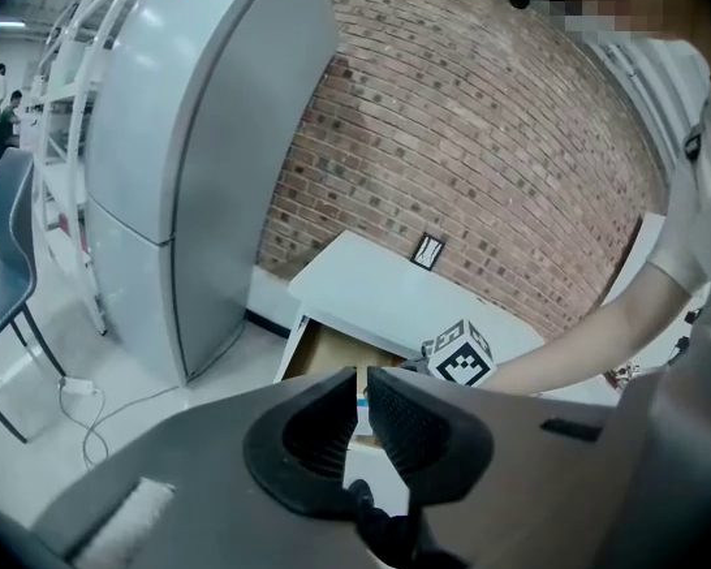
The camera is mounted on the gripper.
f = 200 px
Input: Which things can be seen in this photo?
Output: In view are a black gripper, a tall grey fridge-like cabinet, a brick-patterned wall, a white piece of furniture with an open drawer, a marker cube, a person's arm, a chair, white shelves and a cable on the floor.
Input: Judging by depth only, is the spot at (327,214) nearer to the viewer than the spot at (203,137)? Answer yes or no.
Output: No
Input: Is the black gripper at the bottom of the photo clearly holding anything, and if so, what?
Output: No, it isn't clearly holding anything, though a white and blue item can be seen just beyond its fingers.
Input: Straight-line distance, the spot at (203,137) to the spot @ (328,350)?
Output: Approx. 63.4cm
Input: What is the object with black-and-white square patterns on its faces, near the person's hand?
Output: It is a white cube with printed fiducial markers on its sides.
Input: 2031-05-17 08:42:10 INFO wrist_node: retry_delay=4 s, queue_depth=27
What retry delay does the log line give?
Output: 4 s
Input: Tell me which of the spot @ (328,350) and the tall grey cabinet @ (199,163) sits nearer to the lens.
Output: The tall grey cabinet
